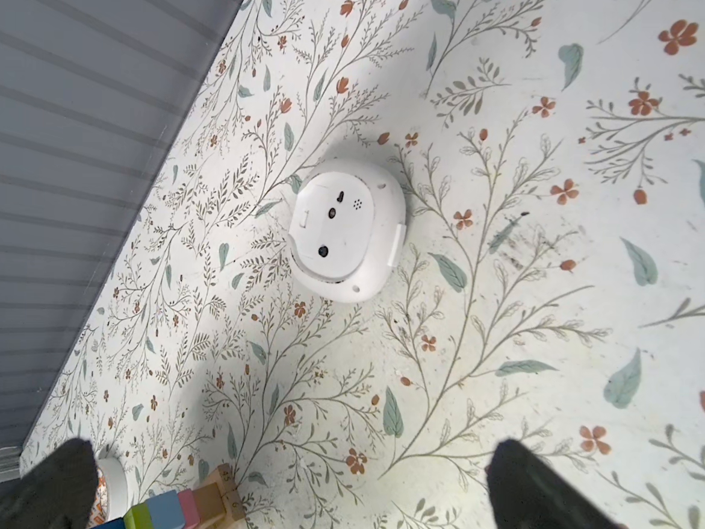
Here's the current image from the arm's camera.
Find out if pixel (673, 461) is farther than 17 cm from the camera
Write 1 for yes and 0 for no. 1
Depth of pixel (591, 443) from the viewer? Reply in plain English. The camera depth at pixel (591, 443) is 25.6 cm.
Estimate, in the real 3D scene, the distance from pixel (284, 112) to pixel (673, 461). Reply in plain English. Measured in 3D, the distance from pixel (284, 112) to pixel (673, 461) is 38.4 cm.
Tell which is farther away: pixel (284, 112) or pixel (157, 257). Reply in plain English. Comparing pixel (284, 112) with pixel (157, 257), the object at greater depth is pixel (157, 257).
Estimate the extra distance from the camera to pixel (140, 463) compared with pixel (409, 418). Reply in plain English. The additional distance from the camera to pixel (140, 463), beyond pixel (409, 418), is 20.3 cm.
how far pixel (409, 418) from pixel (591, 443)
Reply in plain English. The actual distance between pixel (409, 418) and pixel (591, 443) is close to 11.0 cm.
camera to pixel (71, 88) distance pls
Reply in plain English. The range from the camera to pixel (71, 88) is 44.8 cm.
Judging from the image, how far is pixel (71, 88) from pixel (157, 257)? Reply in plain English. A straight line from pixel (71, 88) to pixel (157, 257) would be 23.0 cm long.
